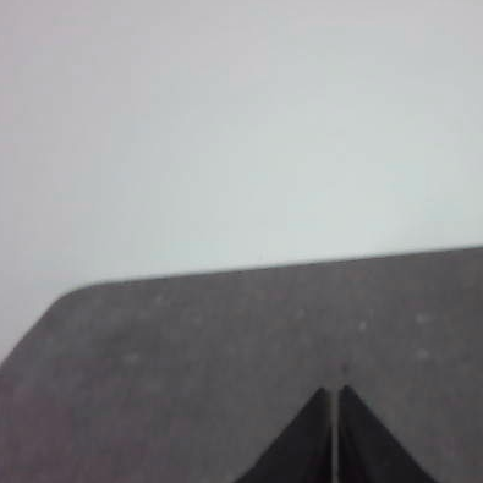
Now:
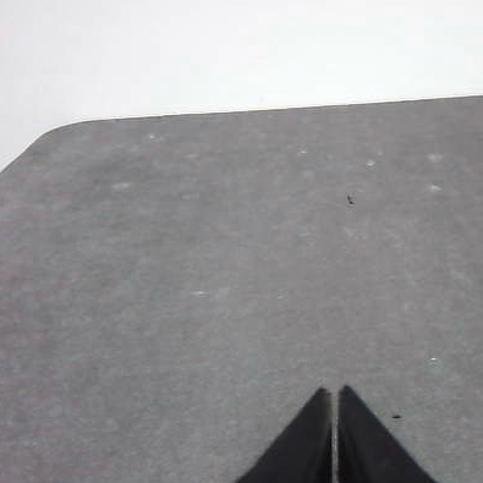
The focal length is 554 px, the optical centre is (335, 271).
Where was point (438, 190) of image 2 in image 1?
[426, 356]
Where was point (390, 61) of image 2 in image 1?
[377, 223]
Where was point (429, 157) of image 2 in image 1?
[417, 318]
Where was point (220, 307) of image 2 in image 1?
out of view
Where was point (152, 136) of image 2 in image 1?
[160, 299]
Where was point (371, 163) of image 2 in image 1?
[363, 326]
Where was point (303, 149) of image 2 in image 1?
[300, 311]
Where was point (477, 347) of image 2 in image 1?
out of view
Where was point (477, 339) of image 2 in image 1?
out of view
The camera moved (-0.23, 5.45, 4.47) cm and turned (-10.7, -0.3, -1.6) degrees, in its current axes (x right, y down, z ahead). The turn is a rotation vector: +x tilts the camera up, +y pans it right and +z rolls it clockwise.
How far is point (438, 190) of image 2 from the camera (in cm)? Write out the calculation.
Match in image 1: (426, 356)
Lens distortion: small
Without the rotation = (426, 356) rotated by (10.7, 0.3, 1.6) degrees = (427, 254)
Disparity in y = 254 − 190 = 64 px
Pixels from centre = 254 − 271 = -17 px
Depth = (focal length × move down − pixels from centre × move ahead) / disparity = (554 × 5.45 − (-17) × 4.47) / 64 = (3019.3 − (-75.99)) / 64 = 3095.29 / 64 = 48.4 cm
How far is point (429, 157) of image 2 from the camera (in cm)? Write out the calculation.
Match in image 1: (417, 318)
Lens distortion: small
Without the rotation = (417, 318) rotated by (10.7, 0.3, 1.6) degrees = (420, 217)
Disparity in y = 217 − 157 = 60 px
Pixels from centre = 217 − 271 = -54 px
Depth = (focal length × move down − pixels from centre × move ahead) / disparity = (554 × 5.45 − (-54) × 4.47) / 60 = (3019.3 − (-241.38)) / 60 = 3260.68 / 60 = 54.3 cm
